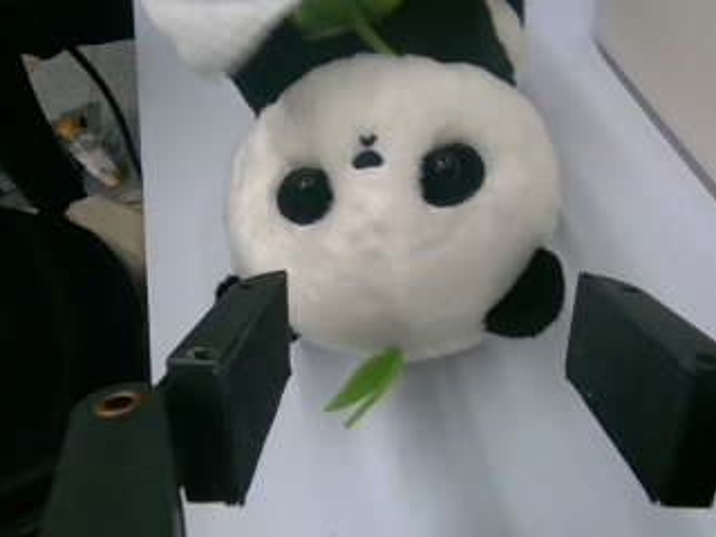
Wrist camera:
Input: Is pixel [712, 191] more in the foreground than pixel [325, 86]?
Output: no
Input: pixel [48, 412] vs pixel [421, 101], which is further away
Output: pixel [48, 412]
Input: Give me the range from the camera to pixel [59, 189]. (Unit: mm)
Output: 578 millimeters
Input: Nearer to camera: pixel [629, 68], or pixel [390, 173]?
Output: pixel [390, 173]
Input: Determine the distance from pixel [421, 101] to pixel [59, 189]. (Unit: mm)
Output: 555 millimeters
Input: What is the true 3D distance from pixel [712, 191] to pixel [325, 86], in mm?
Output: 214 millimeters
